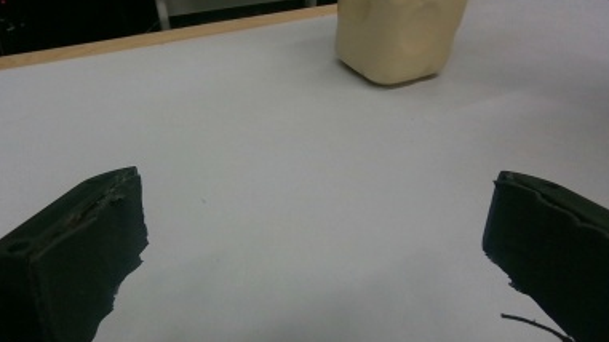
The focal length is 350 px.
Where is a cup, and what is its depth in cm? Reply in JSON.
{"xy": [402, 29], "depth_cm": 25.9}
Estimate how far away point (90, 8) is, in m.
1.469
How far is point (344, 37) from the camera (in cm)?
30.7
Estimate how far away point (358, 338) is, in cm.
14.2
